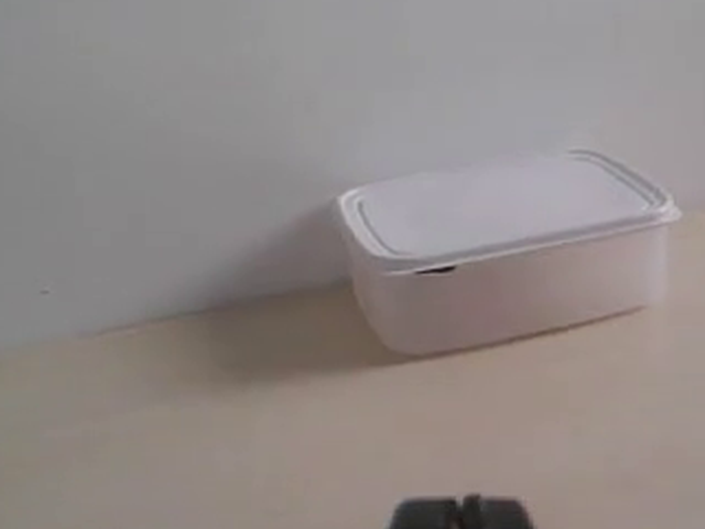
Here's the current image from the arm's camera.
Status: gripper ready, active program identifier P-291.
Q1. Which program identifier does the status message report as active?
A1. The active program identifier is P-291.

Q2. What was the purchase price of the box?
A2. The photo cannot show that.

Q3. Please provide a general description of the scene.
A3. A white, rectangular box with a closed lid rests on a light beige surface beside a plain, pale wall. A soft shadow falls to the left of the box, and the dark tips of what appears to be a gripper are visible at the bottom edge of the photo.

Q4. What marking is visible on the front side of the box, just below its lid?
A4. A small dark mark.

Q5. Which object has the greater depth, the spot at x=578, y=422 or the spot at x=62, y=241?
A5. It would be the spot at x=62, y=241.

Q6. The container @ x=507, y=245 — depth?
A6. Estimated at 0.568 meters.

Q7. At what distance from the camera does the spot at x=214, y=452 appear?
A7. The spot at x=214, y=452 sits about 0.542 meters away.

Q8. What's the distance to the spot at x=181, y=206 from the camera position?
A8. Looks like 0.664 meters.

